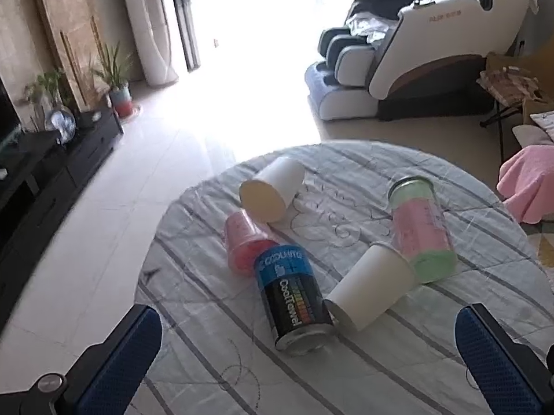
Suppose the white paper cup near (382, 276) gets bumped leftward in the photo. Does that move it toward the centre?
yes
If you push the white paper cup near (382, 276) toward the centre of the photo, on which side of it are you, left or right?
right
